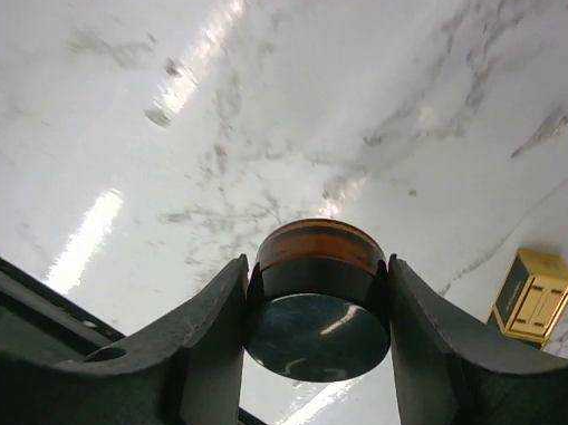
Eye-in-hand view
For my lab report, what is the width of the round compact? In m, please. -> 0.040 metres
